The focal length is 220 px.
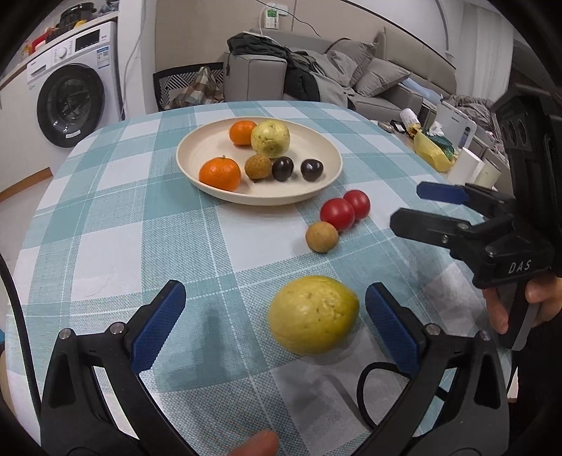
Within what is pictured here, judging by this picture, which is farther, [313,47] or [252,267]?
[313,47]

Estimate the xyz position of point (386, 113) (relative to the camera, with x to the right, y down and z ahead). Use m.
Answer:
(0.750, -0.716, 1.192)

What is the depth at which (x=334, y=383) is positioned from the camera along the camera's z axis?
10.5 cm

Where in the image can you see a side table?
[402,138]

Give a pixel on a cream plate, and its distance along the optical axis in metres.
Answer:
(211, 140), 0.279 metres

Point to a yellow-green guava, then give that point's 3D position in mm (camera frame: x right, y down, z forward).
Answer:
[270,138], at (-5, -91, 230)

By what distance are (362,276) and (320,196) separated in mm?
100

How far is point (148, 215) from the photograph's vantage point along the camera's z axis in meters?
0.18

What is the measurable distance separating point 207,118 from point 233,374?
0.40 m

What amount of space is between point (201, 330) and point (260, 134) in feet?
0.67

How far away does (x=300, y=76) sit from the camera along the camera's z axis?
88.9 cm

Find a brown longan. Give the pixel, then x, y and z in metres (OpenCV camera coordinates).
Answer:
[321,237], at (0.036, 0.014, 0.164)

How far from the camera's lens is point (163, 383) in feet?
0.30

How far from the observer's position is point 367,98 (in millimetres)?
1198

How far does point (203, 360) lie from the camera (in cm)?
10.9

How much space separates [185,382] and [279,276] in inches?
4.08

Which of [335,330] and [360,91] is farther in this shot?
[360,91]

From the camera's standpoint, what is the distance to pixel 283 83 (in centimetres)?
88.4

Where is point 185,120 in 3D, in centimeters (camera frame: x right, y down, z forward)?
(-17.0, -18.7, 35.5)

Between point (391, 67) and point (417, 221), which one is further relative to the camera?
point (391, 67)

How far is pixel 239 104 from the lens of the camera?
437 mm
